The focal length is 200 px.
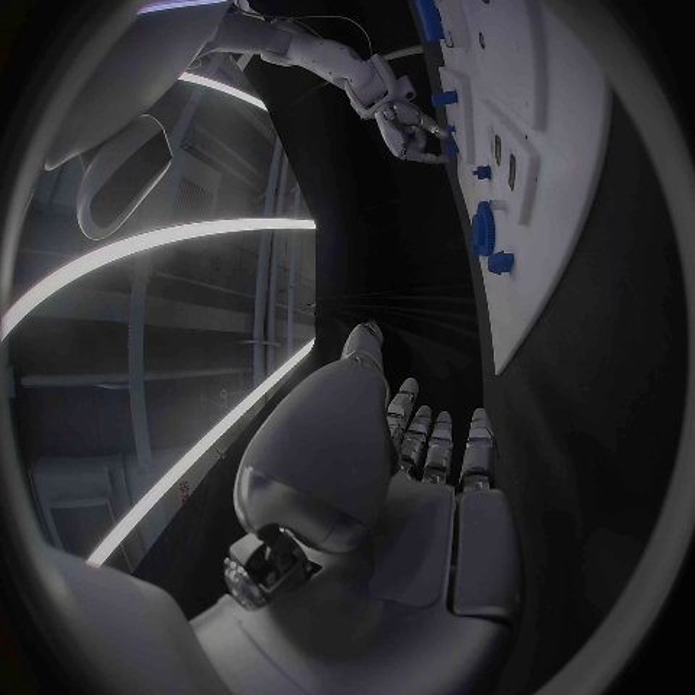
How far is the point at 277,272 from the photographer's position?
2.29m

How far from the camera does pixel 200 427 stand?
178.3 centimetres

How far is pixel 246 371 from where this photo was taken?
7.073 ft

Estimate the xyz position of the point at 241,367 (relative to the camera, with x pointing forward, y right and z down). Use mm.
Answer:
(2099, -1273, 172)

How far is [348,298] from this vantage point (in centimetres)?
136.1

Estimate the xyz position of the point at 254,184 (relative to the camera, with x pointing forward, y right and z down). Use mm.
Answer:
(2254, -1370, -1859)

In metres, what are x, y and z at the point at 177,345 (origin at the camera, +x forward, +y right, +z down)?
(1.487, -1.677, -0.025)

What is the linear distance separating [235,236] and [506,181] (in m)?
2.60

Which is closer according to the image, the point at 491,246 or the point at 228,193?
the point at 491,246

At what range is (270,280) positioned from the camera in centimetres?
221.8

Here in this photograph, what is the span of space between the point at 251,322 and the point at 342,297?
1.33 metres

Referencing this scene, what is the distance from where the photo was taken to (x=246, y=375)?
2156mm

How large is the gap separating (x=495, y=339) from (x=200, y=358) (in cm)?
228.4

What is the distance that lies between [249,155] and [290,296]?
1.84 metres

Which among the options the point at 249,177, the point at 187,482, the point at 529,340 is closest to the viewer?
the point at 529,340

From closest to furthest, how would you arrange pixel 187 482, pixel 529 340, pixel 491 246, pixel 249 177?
pixel 529 340 < pixel 491 246 < pixel 187 482 < pixel 249 177

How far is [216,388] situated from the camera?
1.88m

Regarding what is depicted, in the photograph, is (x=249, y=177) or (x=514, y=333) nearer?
(x=514, y=333)

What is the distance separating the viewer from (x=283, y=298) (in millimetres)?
2363

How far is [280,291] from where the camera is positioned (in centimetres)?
232.3

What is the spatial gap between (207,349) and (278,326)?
33.65 inches

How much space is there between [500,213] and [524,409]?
0.14 m
